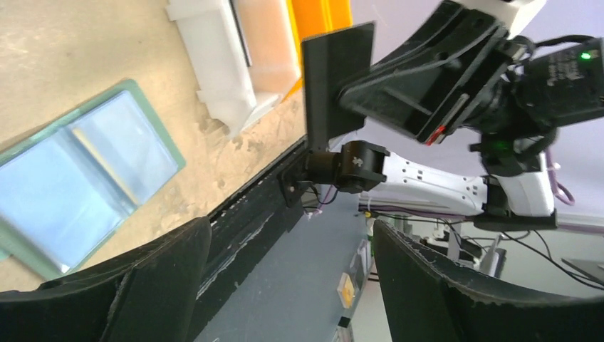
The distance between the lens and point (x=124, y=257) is 9.1cm.
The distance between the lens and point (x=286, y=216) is 54.7cm.
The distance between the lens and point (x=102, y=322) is 6.8cm.
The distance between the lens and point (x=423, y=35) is 23.6cm.
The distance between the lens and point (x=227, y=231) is 41.9cm.
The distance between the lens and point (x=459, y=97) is 23.0cm.
